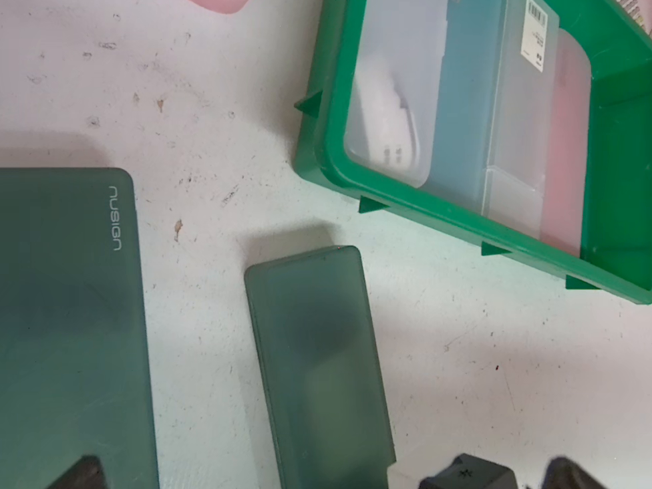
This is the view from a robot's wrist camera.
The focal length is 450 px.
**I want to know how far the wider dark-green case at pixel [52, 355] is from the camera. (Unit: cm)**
Roughly 18.3 cm

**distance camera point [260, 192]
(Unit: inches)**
Roughly 10.4 in

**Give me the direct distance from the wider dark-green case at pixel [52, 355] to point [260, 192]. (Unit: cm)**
Roughly 13.1 cm

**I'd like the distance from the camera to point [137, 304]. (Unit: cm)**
Roughly 20.2 cm

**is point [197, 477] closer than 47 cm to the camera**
Yes

